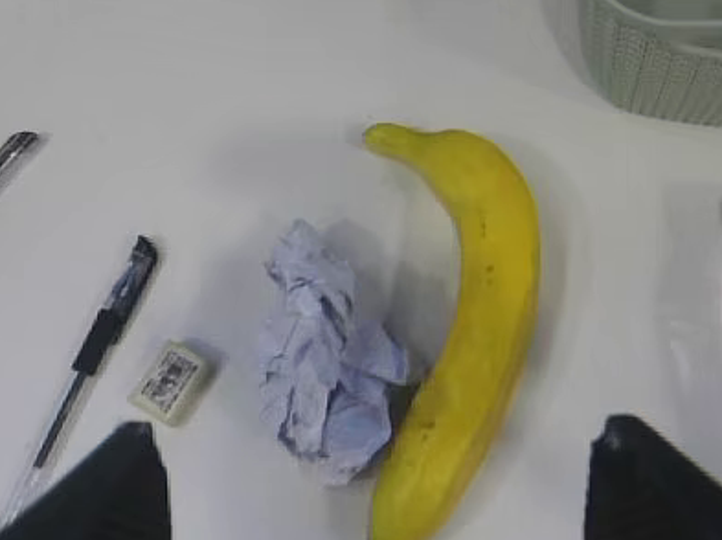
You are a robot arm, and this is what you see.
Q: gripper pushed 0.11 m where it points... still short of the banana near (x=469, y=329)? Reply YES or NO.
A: YES
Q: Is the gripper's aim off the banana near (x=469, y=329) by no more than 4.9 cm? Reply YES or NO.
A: NO
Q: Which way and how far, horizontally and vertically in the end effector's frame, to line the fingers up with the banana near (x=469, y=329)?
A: right: 0.043 m / down: 0.104 m
